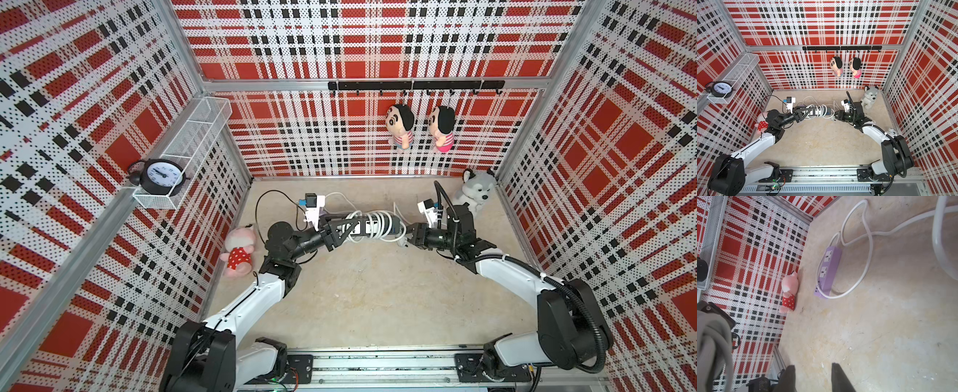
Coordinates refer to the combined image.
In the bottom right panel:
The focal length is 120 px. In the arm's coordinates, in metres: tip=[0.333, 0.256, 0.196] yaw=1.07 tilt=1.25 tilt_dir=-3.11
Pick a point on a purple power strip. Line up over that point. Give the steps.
Purple power strip: pixel (829, 270)
Going straight down, the gripper lands at: (917, 377)
Gap right in the image ≈ -0.132 m
Gap up in the image ≈ 0.276 m
Image right, in the arm's axes = (cos(yaw), sin(yaw)) = (cos(1.07), sin(1.07)) = (0.480, 0.877)
Image up, in the arm's axes = (-sin(yaw), cos(yaw)) = (-0.877, 0.480)
Move = gap right * image right + gap up * image up = -0.132 * (0.480, 0.877) + 0.276 * (-0.877, 0.480) = (-0.305, 0.017) m
New position = tip + move = (0.333, 0.256) + (-0.305, 0.017) = (0.028, 0.273) m
Length of the move = sqrt((-0.305)^2 + 0.017^2) = 0.305 m
Lined up before moving (within 0.02 m)? 0.305 >= 0.02, so no
